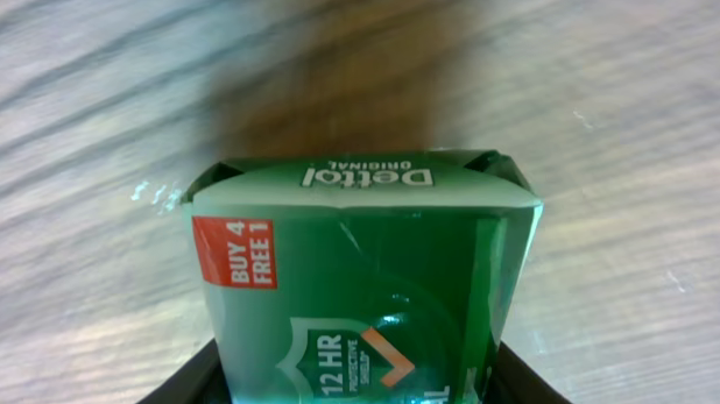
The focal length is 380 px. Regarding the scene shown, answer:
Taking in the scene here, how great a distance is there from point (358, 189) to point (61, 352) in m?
0.146

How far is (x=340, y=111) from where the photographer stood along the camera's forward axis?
10.0cm

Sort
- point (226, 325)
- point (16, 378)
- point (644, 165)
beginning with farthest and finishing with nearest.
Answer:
point (16, 378)
point (644, 165)
point (226, 325)

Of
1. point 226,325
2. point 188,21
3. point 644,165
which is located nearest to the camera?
point 226,325

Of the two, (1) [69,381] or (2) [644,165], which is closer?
(2) [644,165]

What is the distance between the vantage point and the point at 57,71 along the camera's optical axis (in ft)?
0.298

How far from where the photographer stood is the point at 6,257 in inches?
4.57

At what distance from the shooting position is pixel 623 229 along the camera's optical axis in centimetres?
12.4

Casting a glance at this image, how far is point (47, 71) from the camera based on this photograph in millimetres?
91

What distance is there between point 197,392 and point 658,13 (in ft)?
0.428

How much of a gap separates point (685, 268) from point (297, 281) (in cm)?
14.7

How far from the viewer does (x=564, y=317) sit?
143 millimetres

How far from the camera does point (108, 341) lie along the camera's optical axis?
5.37 inches

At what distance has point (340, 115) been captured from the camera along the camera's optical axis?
0.100 m

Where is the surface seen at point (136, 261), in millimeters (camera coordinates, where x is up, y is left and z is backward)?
(-19, 72, -120)

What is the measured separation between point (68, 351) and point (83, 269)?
0.042 metres

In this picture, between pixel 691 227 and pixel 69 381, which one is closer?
pixel 691 227

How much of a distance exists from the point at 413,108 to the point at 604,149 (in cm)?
5.8

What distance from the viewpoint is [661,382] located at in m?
0.168

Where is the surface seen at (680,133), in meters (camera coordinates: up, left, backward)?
(0.020, -0.092, -0.108)

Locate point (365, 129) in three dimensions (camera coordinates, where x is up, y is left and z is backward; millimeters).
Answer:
(20, -1, -103)

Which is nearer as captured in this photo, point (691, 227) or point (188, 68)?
point (188, 68)

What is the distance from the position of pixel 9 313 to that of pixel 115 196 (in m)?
0.067
